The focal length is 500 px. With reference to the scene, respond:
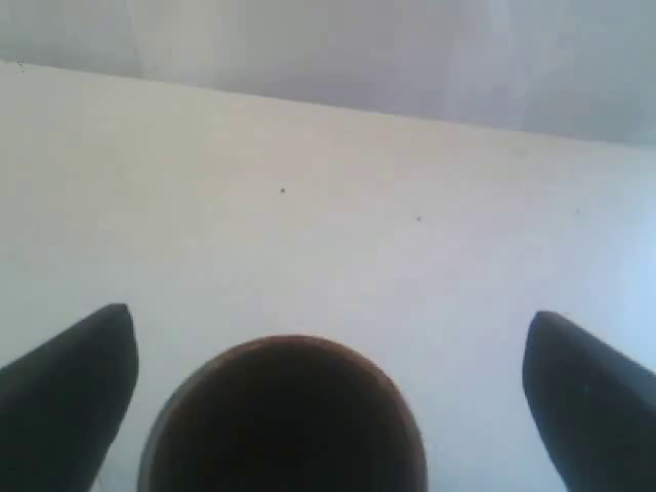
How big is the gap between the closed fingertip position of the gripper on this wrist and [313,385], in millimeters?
16

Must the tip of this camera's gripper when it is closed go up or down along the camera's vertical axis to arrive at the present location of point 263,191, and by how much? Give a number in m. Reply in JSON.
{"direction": "up", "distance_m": 0.053}

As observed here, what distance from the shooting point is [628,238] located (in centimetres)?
27.7

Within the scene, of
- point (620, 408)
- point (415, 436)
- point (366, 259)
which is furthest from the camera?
point (366, 259)

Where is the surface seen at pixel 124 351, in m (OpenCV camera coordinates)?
(-0.038, 0.024, 0.095)

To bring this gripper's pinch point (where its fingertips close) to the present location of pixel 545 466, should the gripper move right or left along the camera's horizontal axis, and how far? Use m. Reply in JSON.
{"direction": "right", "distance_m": 0.039}

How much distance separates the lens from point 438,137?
35.0cm

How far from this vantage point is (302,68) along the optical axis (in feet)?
1.287

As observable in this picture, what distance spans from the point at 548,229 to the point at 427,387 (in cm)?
12.7

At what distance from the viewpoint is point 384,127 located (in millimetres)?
359

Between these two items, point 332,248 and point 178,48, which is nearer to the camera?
point 332,248

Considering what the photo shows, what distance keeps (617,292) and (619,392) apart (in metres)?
0.193

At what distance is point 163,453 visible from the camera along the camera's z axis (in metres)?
0.114

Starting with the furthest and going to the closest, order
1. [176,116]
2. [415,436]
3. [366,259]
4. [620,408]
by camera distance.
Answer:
1. [176,116]
2. [366,259]
3. [415,436]
4. [620,408]

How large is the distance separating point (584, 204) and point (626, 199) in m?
0.027

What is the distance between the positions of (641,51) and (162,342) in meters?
0.364

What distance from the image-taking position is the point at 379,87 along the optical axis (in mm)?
390

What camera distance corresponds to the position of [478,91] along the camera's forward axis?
1.236 feet

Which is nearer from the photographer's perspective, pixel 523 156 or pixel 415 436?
pixel 415 436

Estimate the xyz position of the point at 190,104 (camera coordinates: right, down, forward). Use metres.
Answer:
(-0.102, -0.089, 0.378)

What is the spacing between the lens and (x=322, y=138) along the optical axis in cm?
34.7

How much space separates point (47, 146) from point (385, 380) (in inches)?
11.91

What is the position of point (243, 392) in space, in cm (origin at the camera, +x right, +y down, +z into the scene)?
(-2.2, 4.4, 13.2)

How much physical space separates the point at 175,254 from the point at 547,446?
207 millimetres

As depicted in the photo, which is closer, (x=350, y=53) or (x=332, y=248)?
(x=332, y=248)

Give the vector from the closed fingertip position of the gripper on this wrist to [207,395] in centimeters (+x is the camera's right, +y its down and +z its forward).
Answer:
(-3.1, 0.9, 0.6)

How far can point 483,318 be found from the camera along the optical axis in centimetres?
23.6
